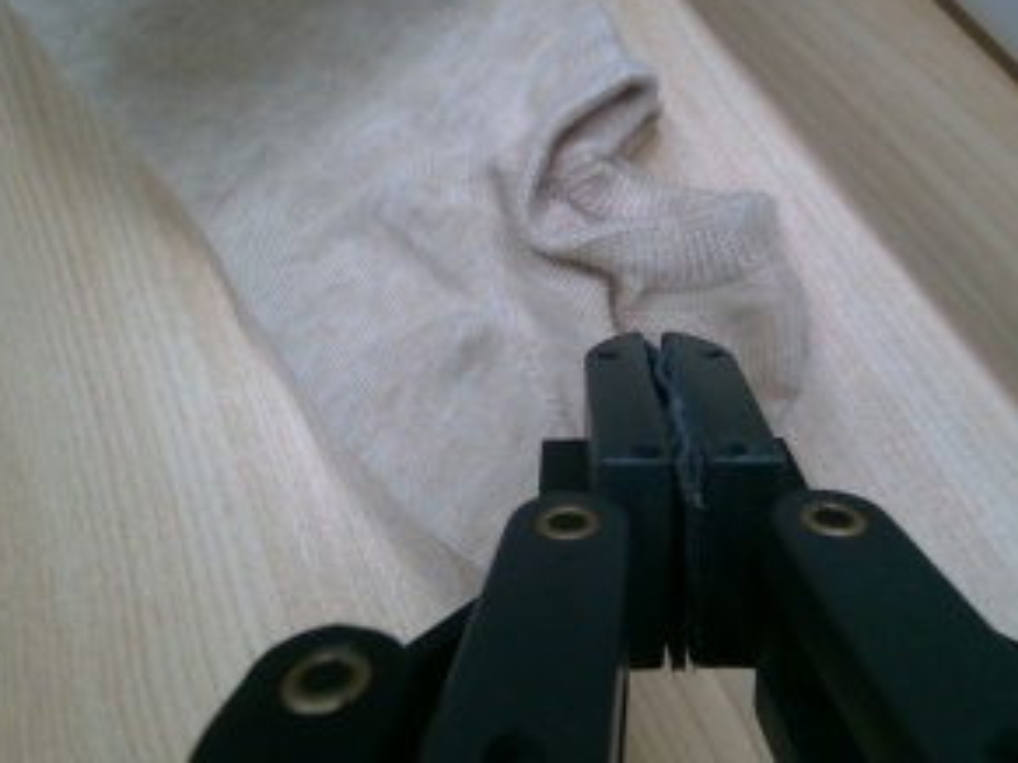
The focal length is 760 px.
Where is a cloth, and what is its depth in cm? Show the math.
Pixel: (372, 89)
Opposite edges: (224, 271), (592, 5)
Apparent size = sqrt((592 - 224)^2 + (271 - 5)^2) = 454 px
Actual size: about 9.0 cm
Distance from the camera = focal length * actual size / apparent size = 760 * 9.0 / 454 = 15.1 cm
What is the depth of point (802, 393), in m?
0.126
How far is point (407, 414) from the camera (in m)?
0.119
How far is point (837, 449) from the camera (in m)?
0.125
